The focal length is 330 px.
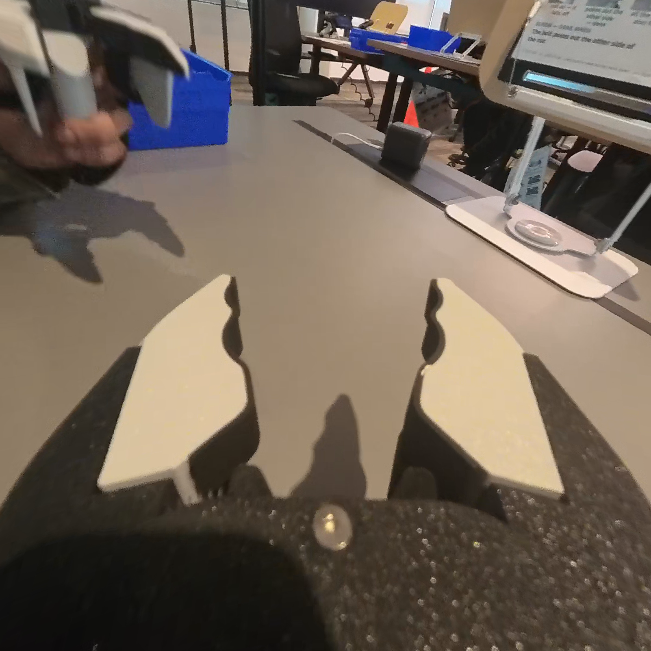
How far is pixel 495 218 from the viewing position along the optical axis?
0.467 meters

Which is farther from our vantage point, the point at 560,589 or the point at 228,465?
the point at 228,465

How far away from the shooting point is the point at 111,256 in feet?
0.996

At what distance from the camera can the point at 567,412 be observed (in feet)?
0.237

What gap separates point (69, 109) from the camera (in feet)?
0.741

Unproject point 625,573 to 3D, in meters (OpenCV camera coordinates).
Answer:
(0.044, 0.036, 0.050)

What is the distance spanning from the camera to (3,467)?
0.591ft

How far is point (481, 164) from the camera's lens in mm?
2309

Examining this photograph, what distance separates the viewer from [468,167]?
7.807 feet

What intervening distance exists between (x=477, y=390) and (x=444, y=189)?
542 mm

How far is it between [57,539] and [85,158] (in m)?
0.299

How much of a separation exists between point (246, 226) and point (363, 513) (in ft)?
1.186

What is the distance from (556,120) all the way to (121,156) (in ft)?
1.482

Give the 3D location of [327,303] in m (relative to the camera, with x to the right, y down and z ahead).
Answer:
(0.003, -0.023, 0.297)

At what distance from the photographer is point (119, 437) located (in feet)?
0.226

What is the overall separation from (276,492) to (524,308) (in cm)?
29.5

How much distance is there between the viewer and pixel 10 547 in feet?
0.178

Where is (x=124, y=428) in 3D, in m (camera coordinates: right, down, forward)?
(-0.041, 0.020, 0.070)

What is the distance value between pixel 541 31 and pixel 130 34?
0.416 m

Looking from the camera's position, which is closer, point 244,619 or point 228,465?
point 244,619
